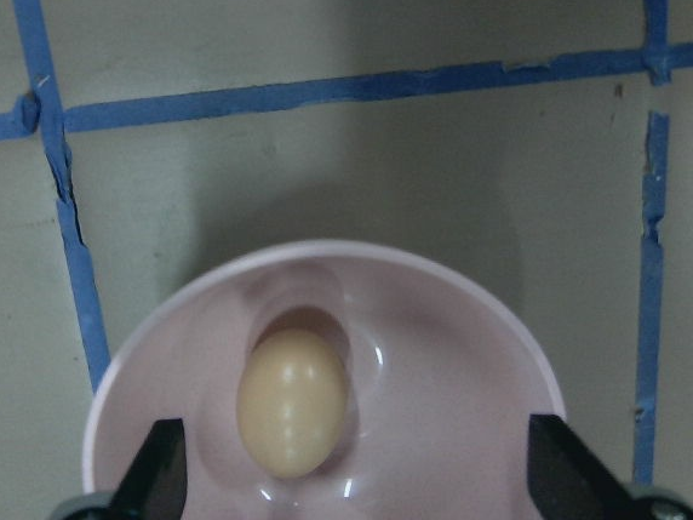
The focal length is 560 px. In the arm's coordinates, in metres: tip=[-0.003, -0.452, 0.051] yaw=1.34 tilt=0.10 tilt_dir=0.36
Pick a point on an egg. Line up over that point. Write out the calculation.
Egg: pixel (293, 389)
Spot straight below the gripper: (335, 357)
Gap right in the image ≈ -0.016 m
Gap up in the image ≈ -0.008 m
Image right, in the arm's axes = (cos(yaw), sin(yaw)) = (cos(1.34), sin(1.34)) = (0.229, 0.973)
Image up, in the arm's axes = (-sin(yaw), cos(yaw)) = (-0.973, 0.229)
Move = gap right × image right + gap up × image up = -0.016 × (0.229, 0.973) + (-0.008) × (-0.973, 0.229) = (0.004, -0.017) m
New position = tip + move = (-0.003, -0.452) + (0.004, -0.017) = (0.001, -0.469) m
Distance to move = √(0.004² + (-0.017)²) = 0.017 m
Lined up before the move (within 0.02 m)? 0.017 < 0.02, so yes
